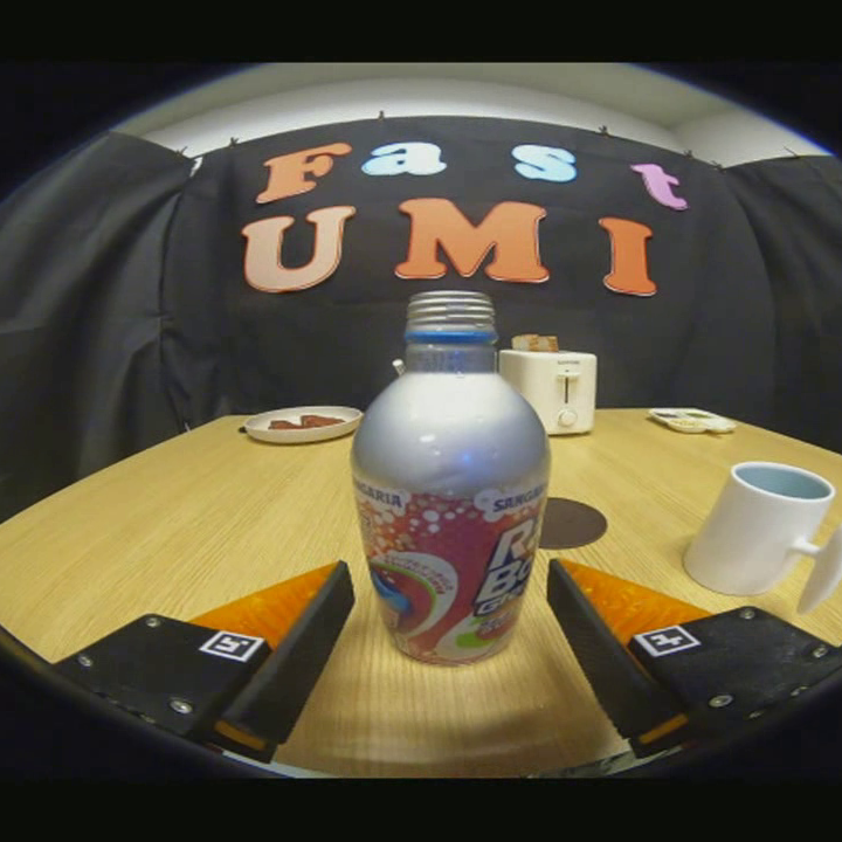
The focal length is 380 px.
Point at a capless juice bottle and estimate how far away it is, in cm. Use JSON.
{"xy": [450, 436], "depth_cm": 9.8}
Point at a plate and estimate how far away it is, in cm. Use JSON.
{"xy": [336, 411], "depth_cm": 59.4}
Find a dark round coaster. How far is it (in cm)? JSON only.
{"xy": [574, 524], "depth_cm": 24.8}
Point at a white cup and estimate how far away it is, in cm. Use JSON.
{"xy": [751, 542], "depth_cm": 13.0}
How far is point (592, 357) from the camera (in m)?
0.468
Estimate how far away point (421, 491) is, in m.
0.099
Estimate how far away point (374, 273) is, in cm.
68.1
